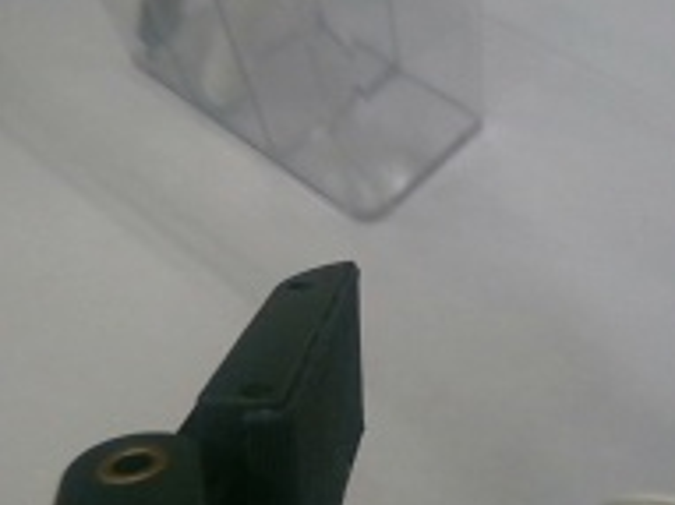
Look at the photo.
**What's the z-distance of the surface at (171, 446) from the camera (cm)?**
7.1 centimeters

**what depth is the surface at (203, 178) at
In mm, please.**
262 millimeters

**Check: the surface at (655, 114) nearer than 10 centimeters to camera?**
No

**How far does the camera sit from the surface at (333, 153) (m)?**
0.219 meters

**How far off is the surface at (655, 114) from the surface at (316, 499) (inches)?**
8.5 inches

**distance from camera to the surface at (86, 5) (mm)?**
325 millimeters

